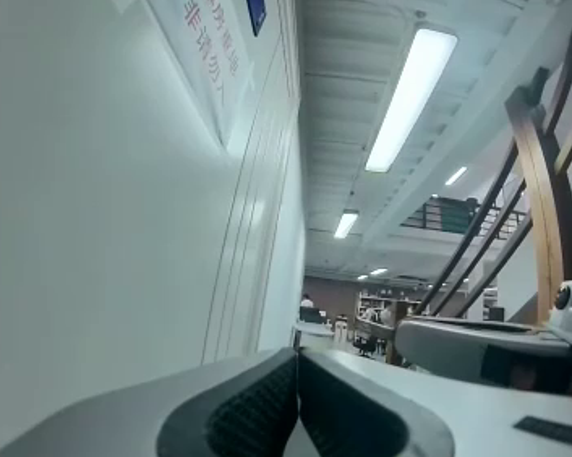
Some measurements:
range offset the spot at pixel column 190, row 169 behind the spot at pixel column 159, row 258	4.8 centimeters
range offset the spot at pixel column 410, row 203 behind the spot at pixel column 323, row 111	84.3 centimeters
range offset the spot at pixel column 511, row 292 behind the spot at pixel column 251, row 328	143.8 centimeters
depth of the spot at pixel column 470, row 336	10.6 centimeters
the spot at pixel column 323, row 111 / the spot at pixel column 190, row 169 distance	169.7 centimeters
